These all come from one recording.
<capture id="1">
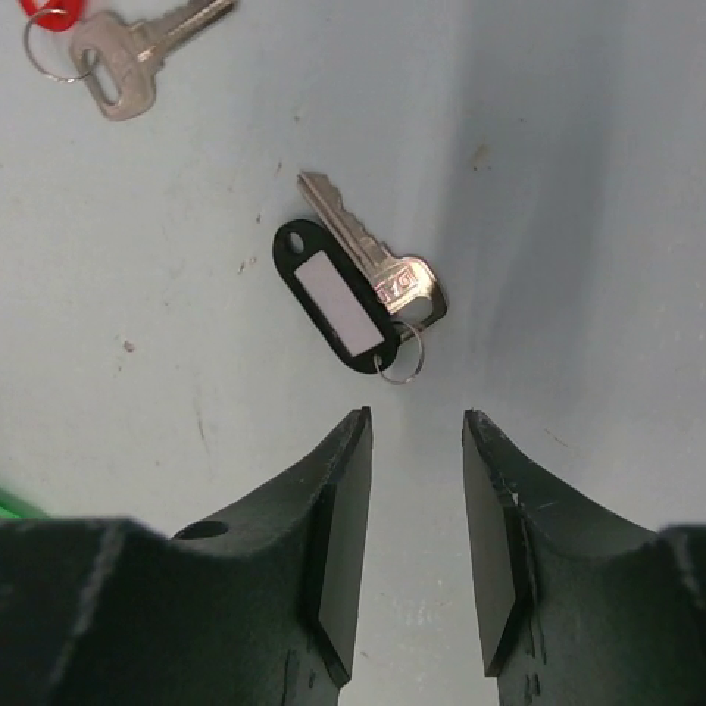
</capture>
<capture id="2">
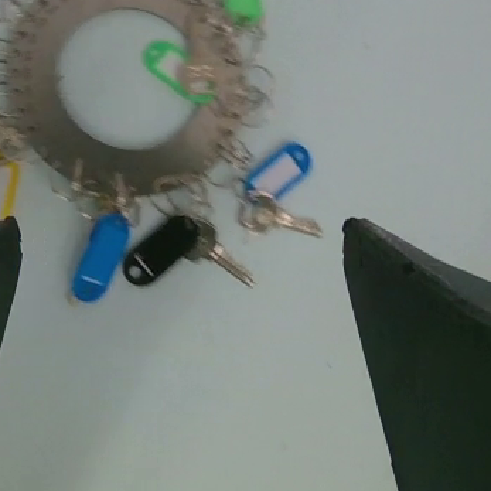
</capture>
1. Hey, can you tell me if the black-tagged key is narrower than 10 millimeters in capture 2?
No.
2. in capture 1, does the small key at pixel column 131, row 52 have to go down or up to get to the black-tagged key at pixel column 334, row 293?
Down.
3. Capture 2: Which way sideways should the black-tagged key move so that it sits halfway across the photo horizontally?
Right.
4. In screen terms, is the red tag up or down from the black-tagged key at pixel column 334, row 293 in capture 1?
Up.
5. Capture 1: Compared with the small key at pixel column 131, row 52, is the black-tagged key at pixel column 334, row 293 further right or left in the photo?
Right.
